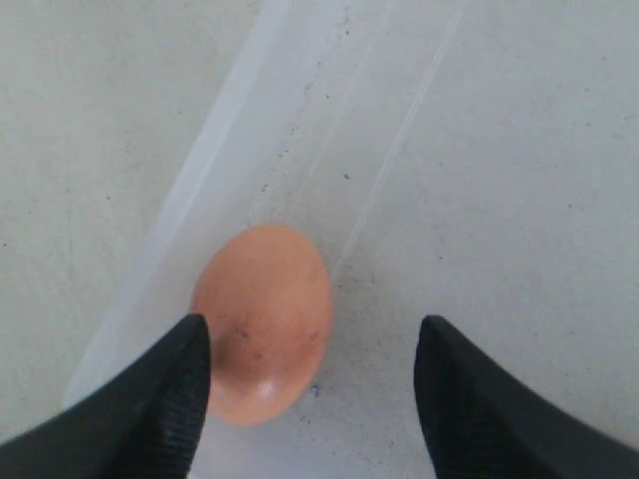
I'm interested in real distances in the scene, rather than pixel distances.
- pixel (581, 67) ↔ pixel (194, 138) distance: 146 mm
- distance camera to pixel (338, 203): 180 mm
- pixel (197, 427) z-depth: 108 mm
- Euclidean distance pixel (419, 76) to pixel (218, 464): 156 mm
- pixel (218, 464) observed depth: 169 mm
